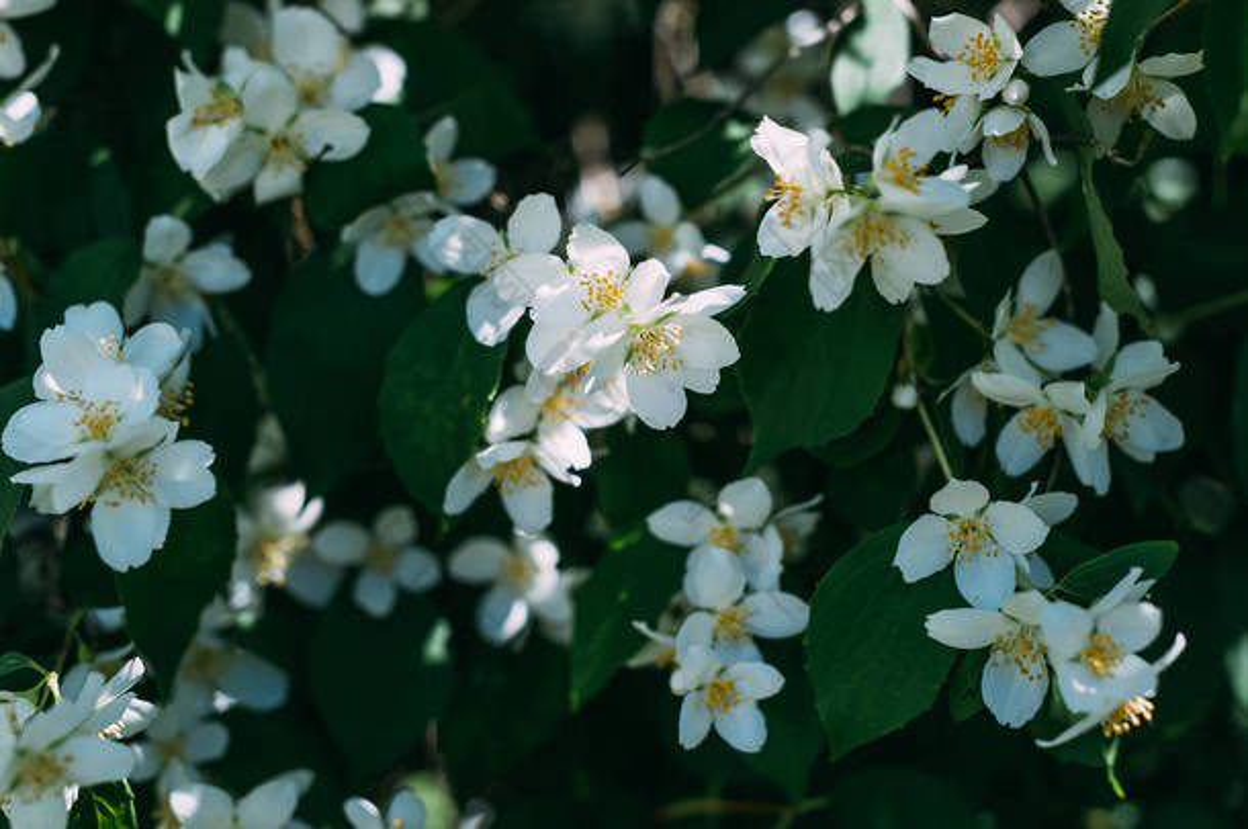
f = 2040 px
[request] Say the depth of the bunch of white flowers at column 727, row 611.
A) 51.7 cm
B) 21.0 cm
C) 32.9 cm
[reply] A
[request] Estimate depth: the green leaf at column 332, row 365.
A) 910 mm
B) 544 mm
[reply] B
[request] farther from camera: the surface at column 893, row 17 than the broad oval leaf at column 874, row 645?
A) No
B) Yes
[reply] B
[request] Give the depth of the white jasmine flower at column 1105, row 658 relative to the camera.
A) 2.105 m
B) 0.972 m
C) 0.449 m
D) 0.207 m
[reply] C
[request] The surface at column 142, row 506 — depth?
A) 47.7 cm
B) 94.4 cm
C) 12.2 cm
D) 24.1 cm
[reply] A
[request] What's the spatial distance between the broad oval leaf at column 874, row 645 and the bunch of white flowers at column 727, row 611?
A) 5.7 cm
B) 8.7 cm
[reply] A
